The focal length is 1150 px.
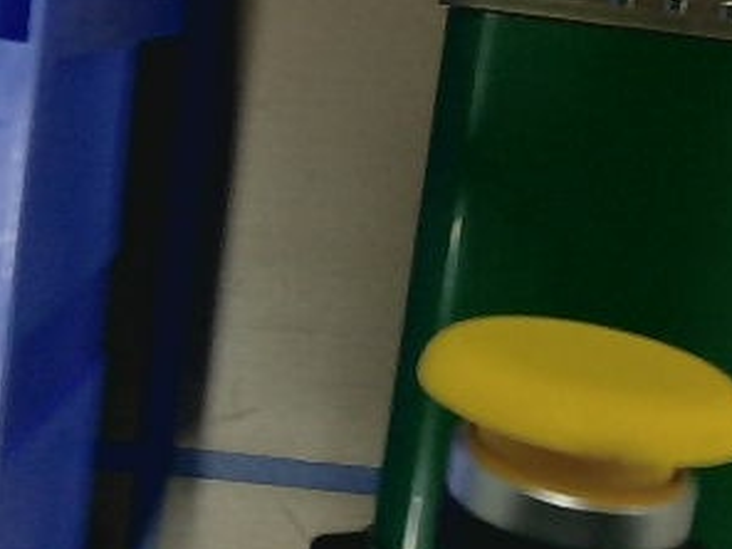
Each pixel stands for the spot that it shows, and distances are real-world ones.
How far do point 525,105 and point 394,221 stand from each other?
90 millimetres

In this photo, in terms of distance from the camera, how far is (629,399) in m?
0.134

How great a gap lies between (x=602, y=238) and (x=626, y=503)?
175mm

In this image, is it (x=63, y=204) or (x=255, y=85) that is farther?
(x=255, y=85)

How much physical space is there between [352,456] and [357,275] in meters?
0.062

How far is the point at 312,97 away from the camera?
362 mm

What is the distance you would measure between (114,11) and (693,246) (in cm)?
15.9

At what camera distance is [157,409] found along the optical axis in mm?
390

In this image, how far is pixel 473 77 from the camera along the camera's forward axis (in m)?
0.290

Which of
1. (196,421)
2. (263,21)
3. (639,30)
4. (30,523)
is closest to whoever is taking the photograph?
(639,30)

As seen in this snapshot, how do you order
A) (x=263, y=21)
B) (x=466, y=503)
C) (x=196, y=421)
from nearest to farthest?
(x=466, y=503) < (x=263, y=21) < (x=196, y=421)

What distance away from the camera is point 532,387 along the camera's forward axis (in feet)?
0.446

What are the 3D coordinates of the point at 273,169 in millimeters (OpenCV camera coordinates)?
(-30, -34, 368)

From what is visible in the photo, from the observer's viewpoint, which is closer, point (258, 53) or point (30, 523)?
point (30, 523)

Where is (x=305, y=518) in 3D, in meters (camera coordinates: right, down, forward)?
(-0.020, 0.082, 0.398)

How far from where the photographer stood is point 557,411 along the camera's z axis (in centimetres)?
13.3

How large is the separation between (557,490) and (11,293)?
0.467 feet

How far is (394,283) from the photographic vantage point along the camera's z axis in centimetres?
37.6

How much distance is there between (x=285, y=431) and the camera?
1.278 ft

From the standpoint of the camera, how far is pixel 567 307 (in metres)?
0.302

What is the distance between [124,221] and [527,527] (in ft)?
0.872

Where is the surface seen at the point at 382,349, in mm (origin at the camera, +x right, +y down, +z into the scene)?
(5, 25, 381)

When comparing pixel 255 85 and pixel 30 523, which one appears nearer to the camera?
pixel 30 523
